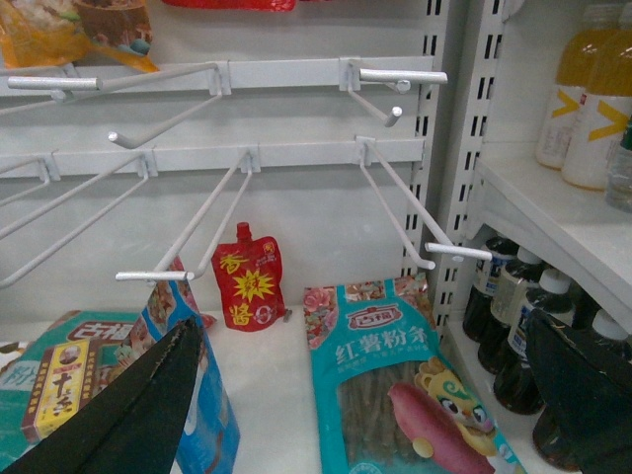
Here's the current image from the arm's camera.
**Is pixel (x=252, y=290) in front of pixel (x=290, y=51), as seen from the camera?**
No.

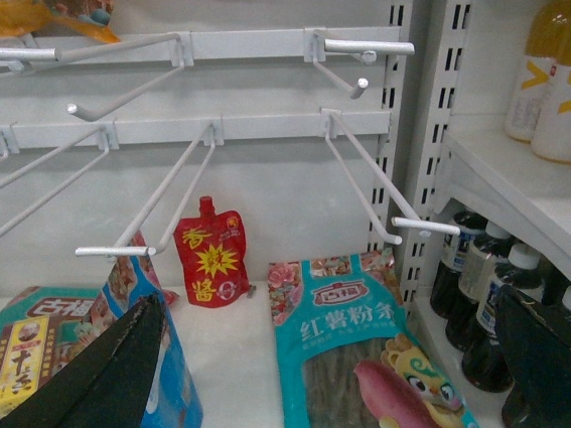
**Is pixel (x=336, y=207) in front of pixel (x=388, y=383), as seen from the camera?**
No.

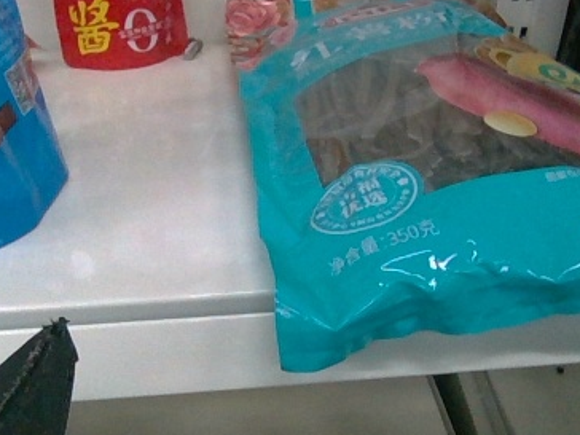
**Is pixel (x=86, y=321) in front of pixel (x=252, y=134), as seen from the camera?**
Yes.

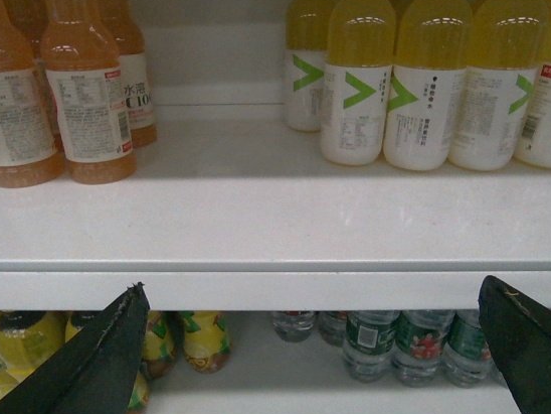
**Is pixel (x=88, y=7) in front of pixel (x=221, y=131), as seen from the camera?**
Yes.

